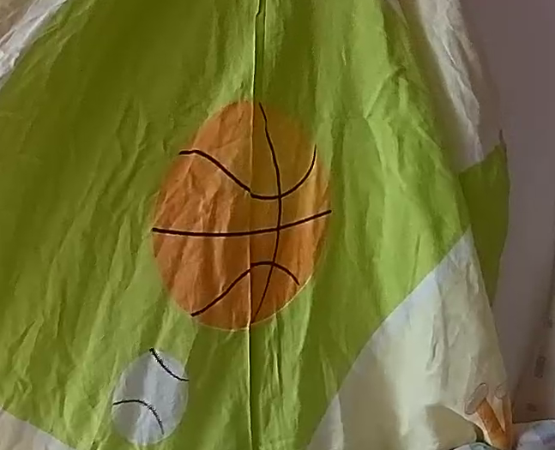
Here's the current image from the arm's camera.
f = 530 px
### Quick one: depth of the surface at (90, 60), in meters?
0.355

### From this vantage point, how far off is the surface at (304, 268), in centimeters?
39.1

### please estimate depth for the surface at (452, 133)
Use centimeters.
40.7

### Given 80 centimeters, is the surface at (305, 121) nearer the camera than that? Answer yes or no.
yes

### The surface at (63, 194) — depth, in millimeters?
357

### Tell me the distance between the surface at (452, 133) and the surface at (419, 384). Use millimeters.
203

